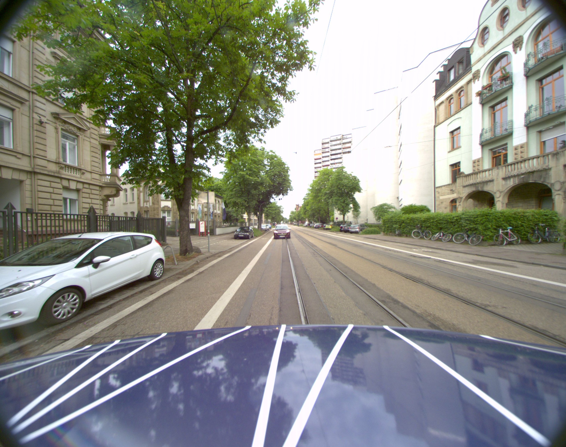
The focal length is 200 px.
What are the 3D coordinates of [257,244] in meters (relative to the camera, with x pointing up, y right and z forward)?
(-1.56, -2.26, 16.68)

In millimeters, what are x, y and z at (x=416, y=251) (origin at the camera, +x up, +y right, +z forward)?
(-1401, 7321, 10948)

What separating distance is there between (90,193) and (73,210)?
157 cm

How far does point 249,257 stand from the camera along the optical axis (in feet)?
33.6

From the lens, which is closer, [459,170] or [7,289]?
[7,289]

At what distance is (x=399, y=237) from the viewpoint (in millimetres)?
18961

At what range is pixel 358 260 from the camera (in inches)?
332

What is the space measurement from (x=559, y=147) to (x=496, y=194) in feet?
12.2

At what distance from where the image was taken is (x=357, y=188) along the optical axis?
3456cm

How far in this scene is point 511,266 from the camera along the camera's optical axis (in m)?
6.99

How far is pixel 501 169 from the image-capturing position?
13.9 metres

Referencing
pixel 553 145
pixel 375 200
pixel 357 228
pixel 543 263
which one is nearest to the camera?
pixel 543 263

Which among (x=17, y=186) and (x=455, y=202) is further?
(x=455, y=202)

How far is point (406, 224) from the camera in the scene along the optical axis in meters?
18.5

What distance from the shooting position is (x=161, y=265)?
6111 millimetres

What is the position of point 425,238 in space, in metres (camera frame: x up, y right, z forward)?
(-0.99, 11.29, 15.90)

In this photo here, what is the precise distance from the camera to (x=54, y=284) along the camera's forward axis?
3.33 meters

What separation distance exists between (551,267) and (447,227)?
790 centimetres

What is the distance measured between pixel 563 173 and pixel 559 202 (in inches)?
61.6

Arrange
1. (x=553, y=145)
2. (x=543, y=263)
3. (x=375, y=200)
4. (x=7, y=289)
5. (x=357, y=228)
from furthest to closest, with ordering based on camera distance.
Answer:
(x=375, y=200) → (x=357, y=228) → (x=553, y=145) → (x=543, y=263) → (x=7, y=289)

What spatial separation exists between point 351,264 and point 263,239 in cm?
1494

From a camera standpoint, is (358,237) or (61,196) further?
(358,237)

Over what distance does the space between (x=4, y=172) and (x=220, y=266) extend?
1297 cm
